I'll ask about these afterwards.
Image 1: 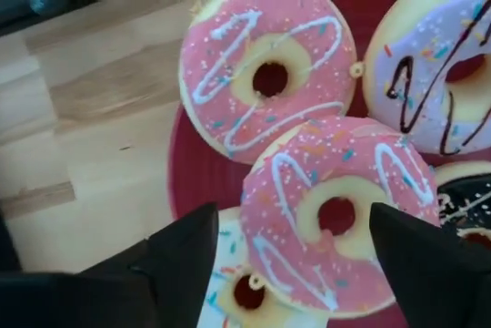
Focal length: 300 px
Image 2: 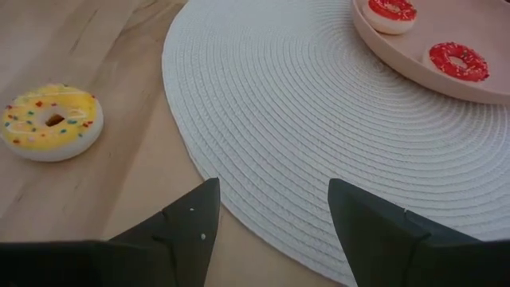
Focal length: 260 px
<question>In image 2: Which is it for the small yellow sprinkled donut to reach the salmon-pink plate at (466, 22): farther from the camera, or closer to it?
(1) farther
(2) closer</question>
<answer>1</answer>
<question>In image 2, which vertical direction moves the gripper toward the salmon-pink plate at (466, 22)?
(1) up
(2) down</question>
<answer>1</answer>
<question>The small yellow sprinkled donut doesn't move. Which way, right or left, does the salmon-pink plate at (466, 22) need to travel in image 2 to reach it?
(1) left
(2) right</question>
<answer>1</answer>
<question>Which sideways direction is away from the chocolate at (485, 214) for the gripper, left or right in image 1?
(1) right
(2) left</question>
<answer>2</answer>
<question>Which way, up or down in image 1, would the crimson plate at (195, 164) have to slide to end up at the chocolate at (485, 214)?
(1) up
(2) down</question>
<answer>2</answer>
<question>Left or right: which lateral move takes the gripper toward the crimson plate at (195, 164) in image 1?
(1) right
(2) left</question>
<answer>2</answer>
